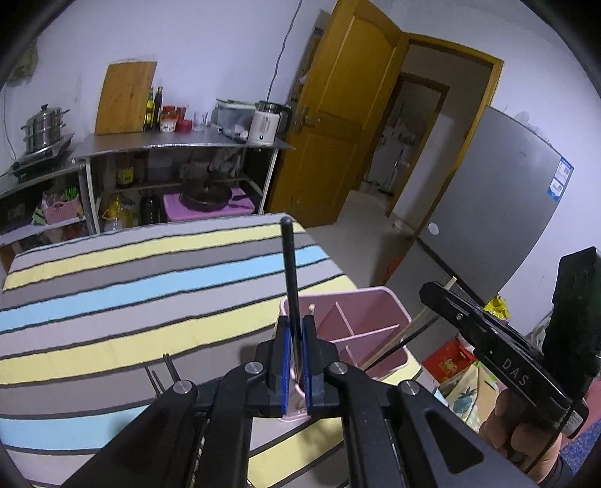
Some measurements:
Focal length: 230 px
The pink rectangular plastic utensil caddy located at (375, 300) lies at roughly 0.280 m from the camera.
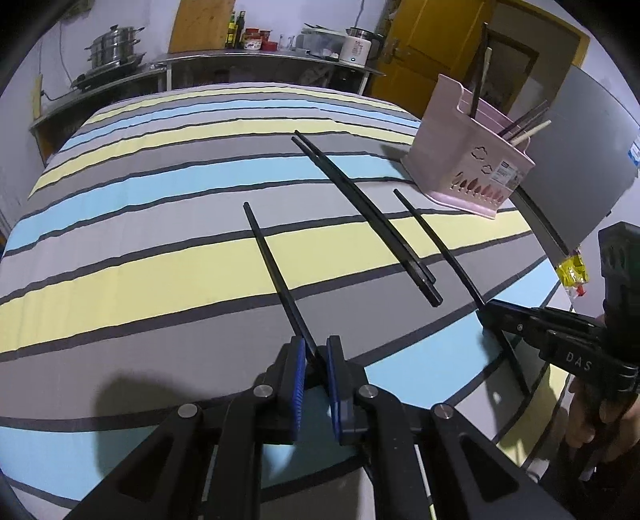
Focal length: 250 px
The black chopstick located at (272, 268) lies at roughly 0.154 m from the camera.
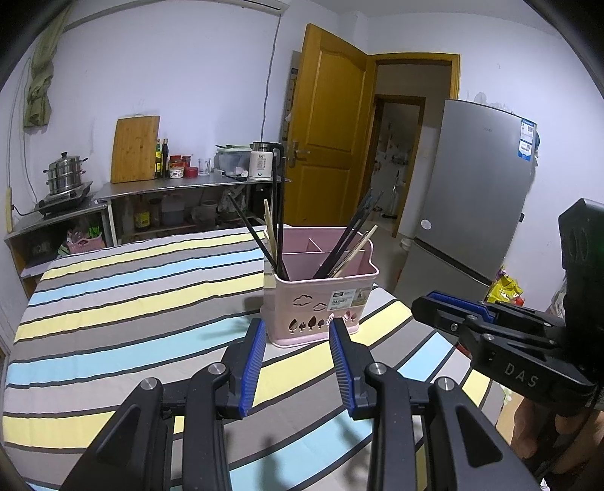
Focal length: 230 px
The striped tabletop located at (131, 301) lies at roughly 0.329 m from the camera.
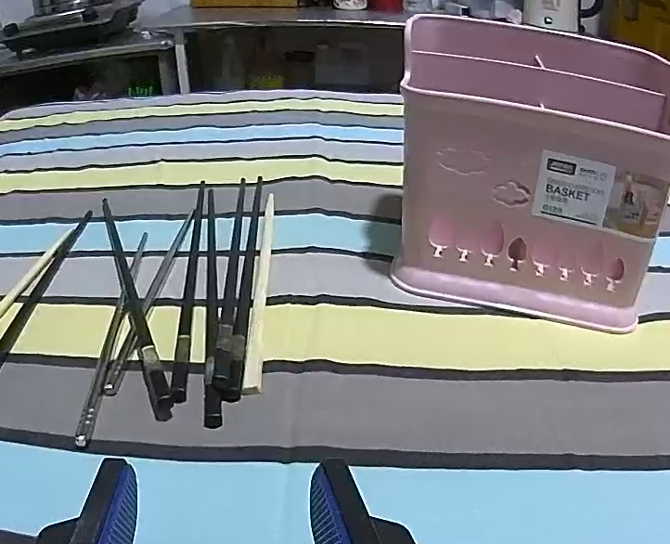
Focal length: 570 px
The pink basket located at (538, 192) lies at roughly 0.270 m from the camera.
